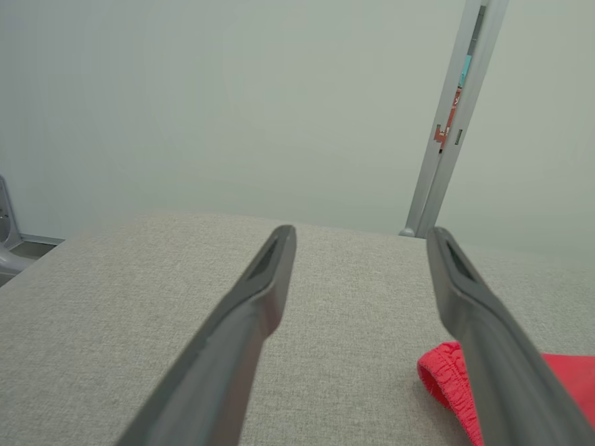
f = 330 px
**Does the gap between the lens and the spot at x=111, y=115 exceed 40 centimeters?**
yes

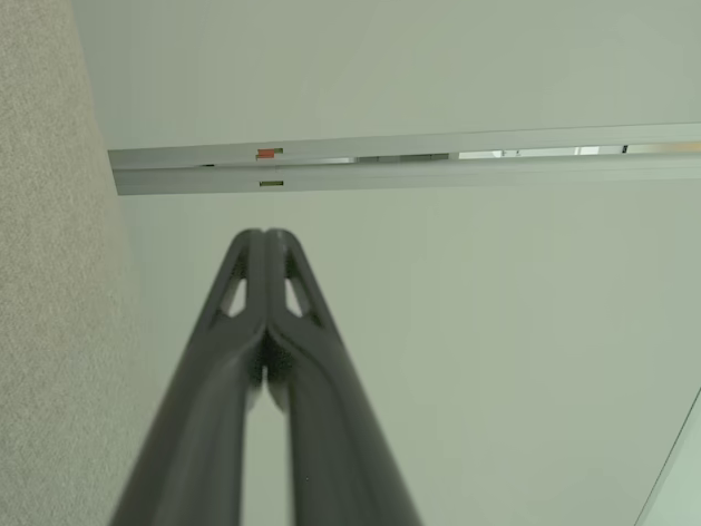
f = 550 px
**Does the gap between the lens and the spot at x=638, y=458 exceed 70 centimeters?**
yes

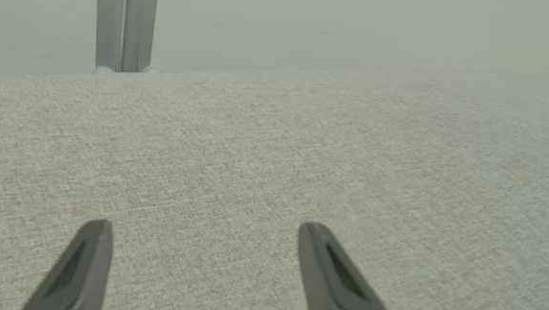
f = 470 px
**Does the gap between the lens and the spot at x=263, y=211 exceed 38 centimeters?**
no

